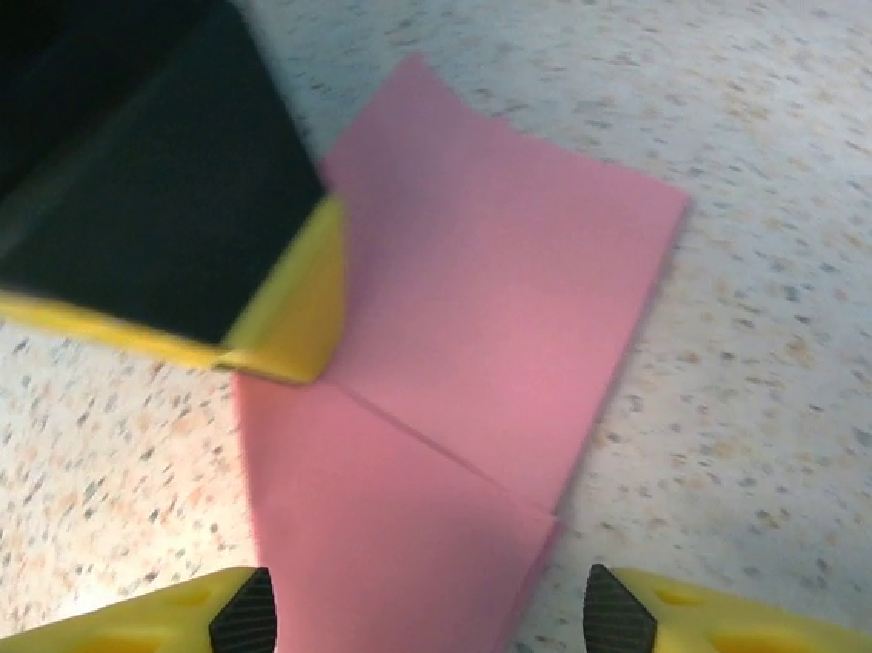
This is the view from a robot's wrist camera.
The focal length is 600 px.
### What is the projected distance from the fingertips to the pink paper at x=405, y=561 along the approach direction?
About 4.2cm

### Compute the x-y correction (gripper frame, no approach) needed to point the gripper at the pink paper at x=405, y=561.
0.6cm to the left, 3.2cm down

